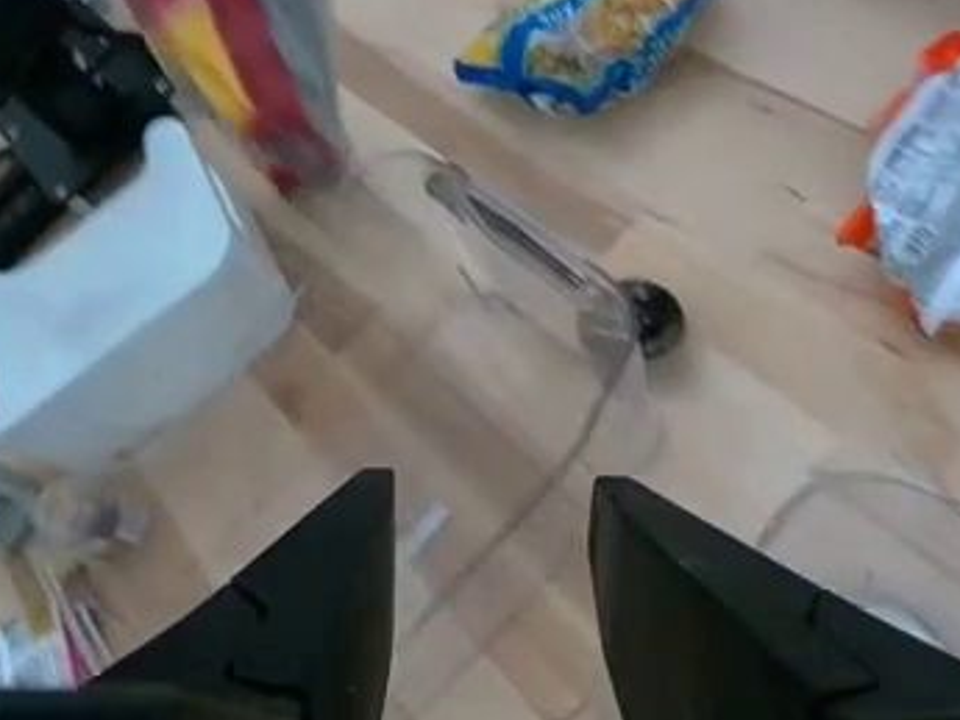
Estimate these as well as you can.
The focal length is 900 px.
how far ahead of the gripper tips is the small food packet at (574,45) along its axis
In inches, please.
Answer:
16.3 in
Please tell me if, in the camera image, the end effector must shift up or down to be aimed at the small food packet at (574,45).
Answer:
up
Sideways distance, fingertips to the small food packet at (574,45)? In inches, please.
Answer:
right: 2.9 in
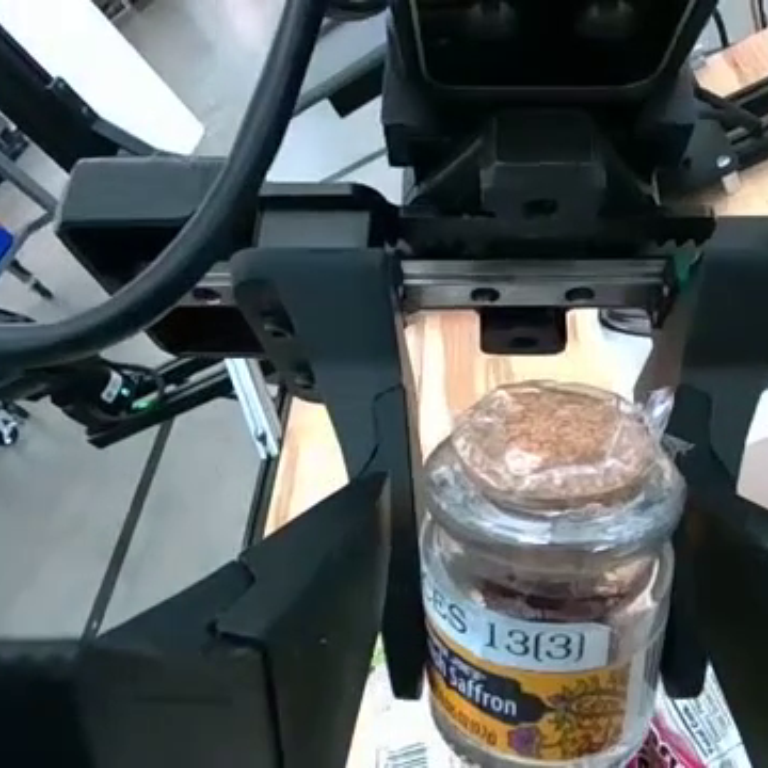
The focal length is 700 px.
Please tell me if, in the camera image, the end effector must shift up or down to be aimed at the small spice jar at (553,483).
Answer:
up
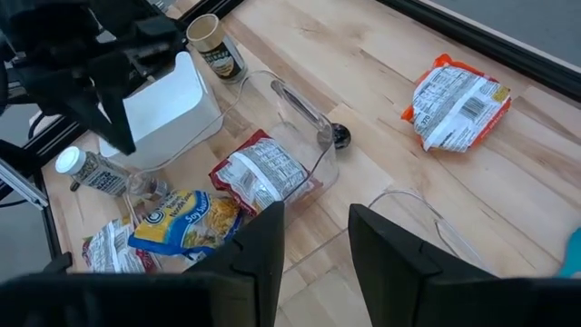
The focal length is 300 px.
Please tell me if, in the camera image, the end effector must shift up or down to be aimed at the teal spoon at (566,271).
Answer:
down
